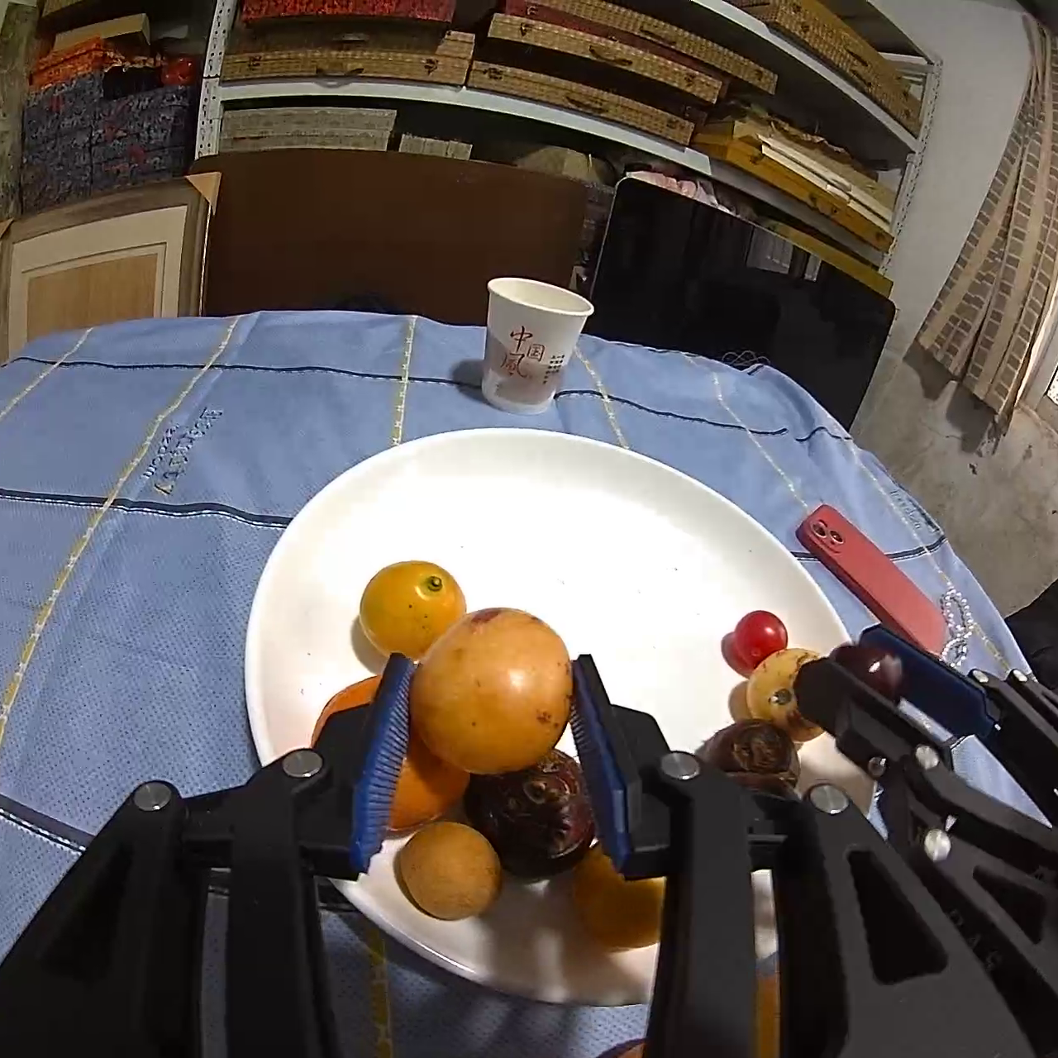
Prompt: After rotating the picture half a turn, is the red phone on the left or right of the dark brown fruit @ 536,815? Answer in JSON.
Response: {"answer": "left"}

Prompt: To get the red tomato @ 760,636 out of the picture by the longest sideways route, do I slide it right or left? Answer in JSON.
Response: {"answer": "left"}

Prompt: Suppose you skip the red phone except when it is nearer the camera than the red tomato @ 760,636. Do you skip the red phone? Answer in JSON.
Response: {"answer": "yes"}

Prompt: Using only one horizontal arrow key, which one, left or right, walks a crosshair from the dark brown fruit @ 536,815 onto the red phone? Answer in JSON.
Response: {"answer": "right"}

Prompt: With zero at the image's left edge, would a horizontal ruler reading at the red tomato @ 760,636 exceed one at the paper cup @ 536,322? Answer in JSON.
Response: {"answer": "yes"}

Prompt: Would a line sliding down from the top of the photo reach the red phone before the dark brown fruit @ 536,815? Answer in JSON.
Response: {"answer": "yes"}

